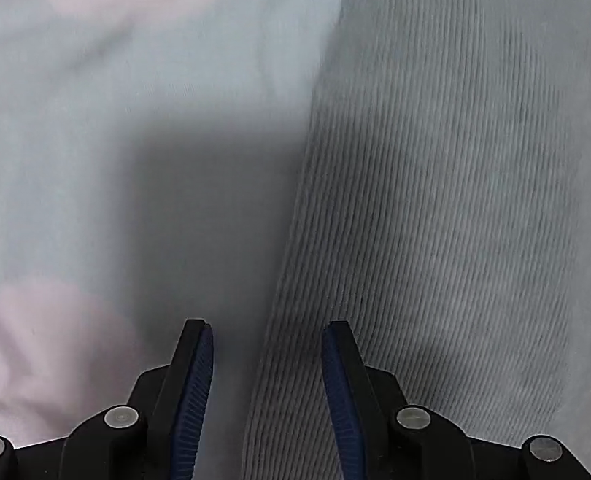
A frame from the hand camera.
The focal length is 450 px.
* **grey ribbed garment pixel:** (505, 174)
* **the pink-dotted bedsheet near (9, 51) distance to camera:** 11.4 centimetres
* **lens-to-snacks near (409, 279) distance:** no snacks visible
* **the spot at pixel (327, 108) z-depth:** 12.7 centimetres
